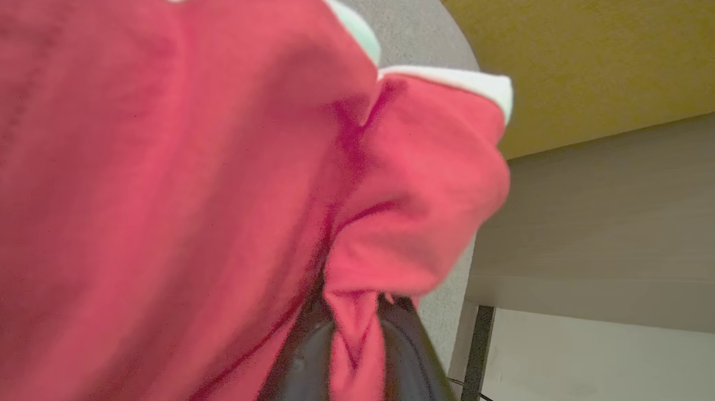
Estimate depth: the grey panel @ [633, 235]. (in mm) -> around 387 millimetres
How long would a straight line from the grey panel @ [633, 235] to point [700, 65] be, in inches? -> around 7.2 inches
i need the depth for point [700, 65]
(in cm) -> around 30.8 centimetres
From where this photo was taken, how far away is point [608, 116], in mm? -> around 395 millimetres
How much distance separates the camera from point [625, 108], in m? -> around 0.378 metres
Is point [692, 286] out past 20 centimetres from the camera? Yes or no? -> yes
